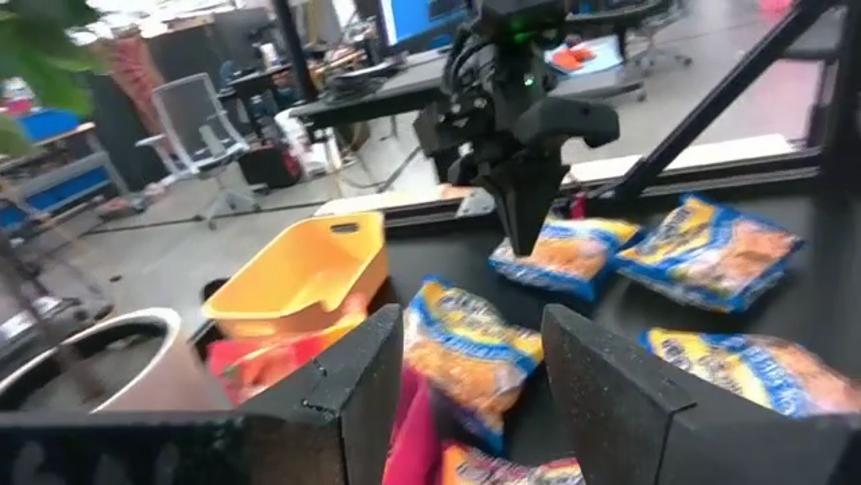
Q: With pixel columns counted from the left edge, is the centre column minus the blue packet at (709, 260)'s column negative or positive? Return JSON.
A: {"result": "negative"}
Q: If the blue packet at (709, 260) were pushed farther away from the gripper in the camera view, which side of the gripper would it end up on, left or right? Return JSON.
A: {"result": "right"}
